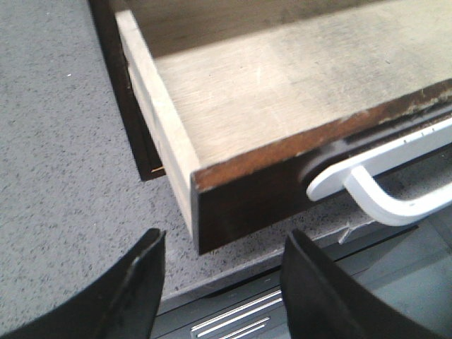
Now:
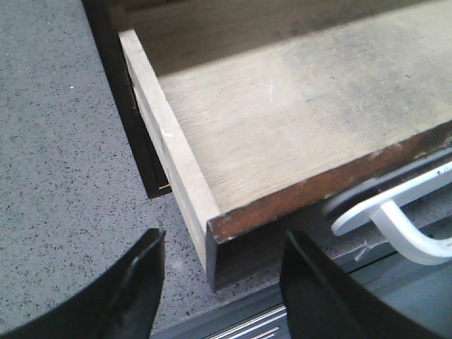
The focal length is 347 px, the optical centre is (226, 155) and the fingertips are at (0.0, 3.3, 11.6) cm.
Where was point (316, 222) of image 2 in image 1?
[293, 189]
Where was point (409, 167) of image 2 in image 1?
[378, 135]
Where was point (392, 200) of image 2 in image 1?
[362, 166]
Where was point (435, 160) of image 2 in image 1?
[402, 130]
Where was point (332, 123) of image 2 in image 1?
[315, 104]
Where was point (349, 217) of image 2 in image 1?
[322, 179]
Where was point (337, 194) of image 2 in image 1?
[309, 155]
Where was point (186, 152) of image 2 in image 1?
[175, 119]
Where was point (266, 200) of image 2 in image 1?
[244, 157]
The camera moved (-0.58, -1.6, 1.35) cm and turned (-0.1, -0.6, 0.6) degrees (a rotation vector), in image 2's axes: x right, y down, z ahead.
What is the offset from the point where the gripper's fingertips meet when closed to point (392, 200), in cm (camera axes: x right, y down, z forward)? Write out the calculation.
Match in image 1: (362, 166)
Lens distortion: small
With the camera's turn undone = (362, 166) rotated by (0.1, 0.6, -0.6) degrees = (366, 164)
Disparity in y = 164 - 200 = -36 px
Pixels from centre = 164 - 155 = 9 px
Depth = (focal length * move down - pixels from centre * move ahead) / disparity = (347 * (-1.6) - 9 * 1.35) / (-36) = (-555.2 - 12.15) / (-36) = -567.35 / (-36) = 15.8 cm
Right of the camera = (x - centre x) * depth / focal length = (392 - 226) * 15.8 / 347 = 7.6 cm
Down from the camera = (y - centre y) * depth / focal length = (200 - 155) * 15.8 / 347 = 2.0 cm
Offset = (right, down, depth) - fingertips = (7.6, 2.0, 15.8) - (0.0, 3.3, 11.6) = (7.6, -1.3, 4.2) cm
Between the fingers? no
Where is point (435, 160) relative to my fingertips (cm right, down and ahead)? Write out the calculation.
Match in image 1: (402, 130)
Lens distortion: small
With the camera's turn undone = (402, 130) rotated by (0.1, 0.6, -0.6) degrees = (406, 127)
Disparity in y = 127 - 160 = -33 px
Pixels from centre = 127 - 155 = -28 px
Depth = (focal length * move down - pixels from centre * move ahead) / disparity = (347 * (-1.6) - (-28) * 1.35) / (-33) = (-555.2 - (-37.8)) / (-33) = -517.4 / (-33) = 15.7 cm
Right of the camera: about 9.3 cm
Down from the camera: about 0.2 cm
Offset = (right, down, depth) - fingertips = (9.3, 0.2, 15.7) - (0.0, 3.3, 11.6) = (9.3, -3.1, 4.1) cm
Between the fingers? no
